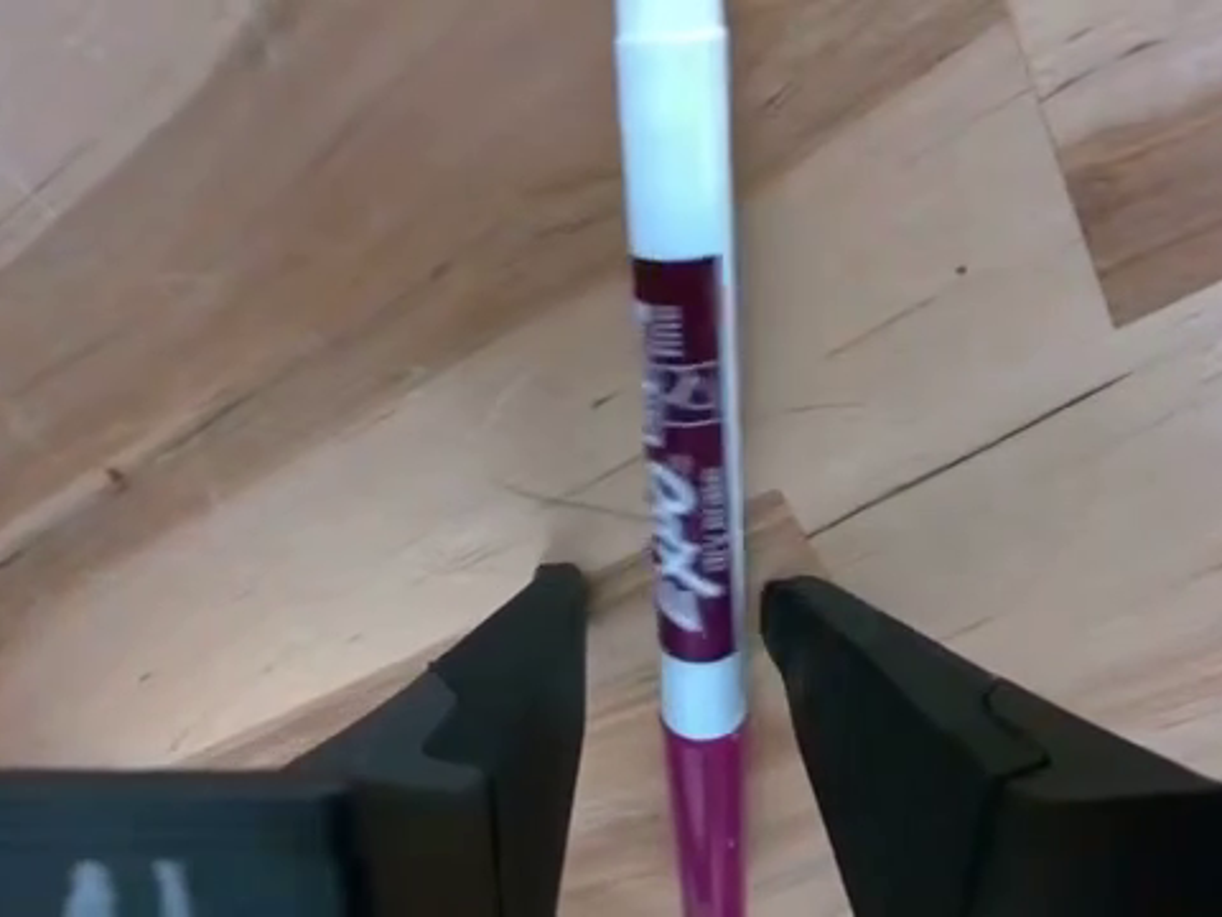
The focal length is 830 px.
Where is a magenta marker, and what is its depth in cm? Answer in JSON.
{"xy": [675, 383], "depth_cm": 8.9}
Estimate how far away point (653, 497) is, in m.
0.096
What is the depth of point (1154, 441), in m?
0.094
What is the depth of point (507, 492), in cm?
10.8
